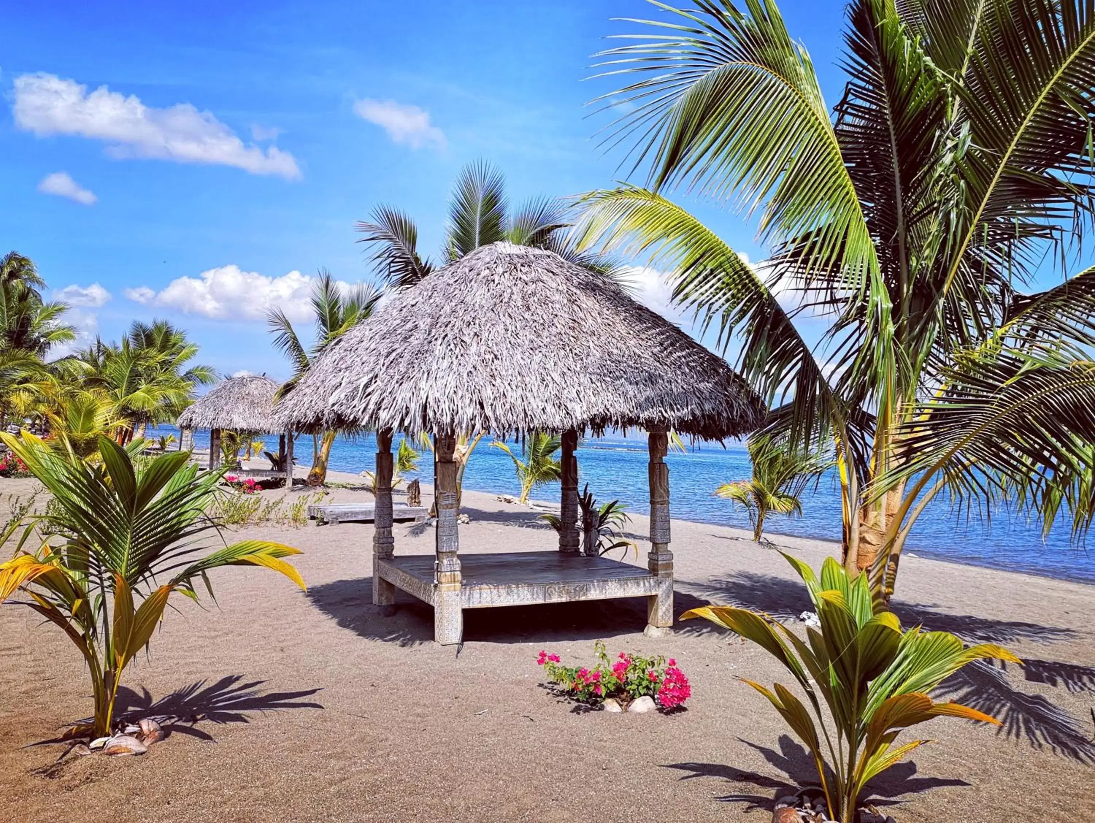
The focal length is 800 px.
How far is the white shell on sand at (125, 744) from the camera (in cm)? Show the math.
Opposite edges: (102, 748), (147, 747)
Physical span ≈ 22.7 cm
Span in the image = sqrt((147 - 102)^2 + (748 - 747)^2) = 45 px
Distance from the camera = focal length * physical span / span in the image = 800 * 22.7 / 45 = 403.6 cm
